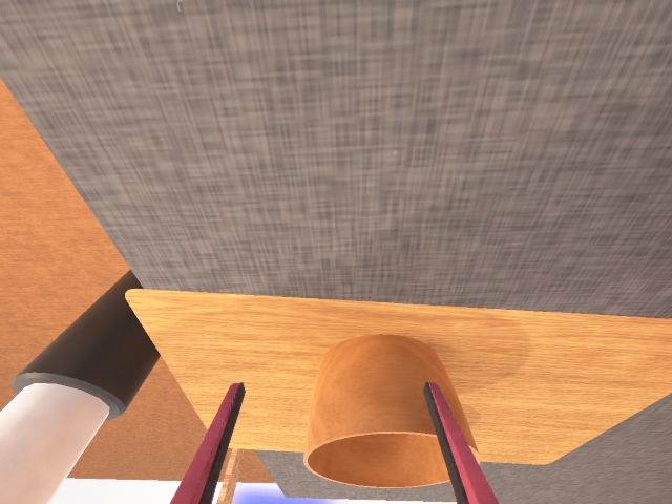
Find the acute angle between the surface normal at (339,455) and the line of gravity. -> 89 deg.
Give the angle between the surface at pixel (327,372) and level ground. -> 83 deg.
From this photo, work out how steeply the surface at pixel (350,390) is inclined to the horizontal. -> 88 deg.
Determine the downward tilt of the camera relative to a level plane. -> 54 deg.
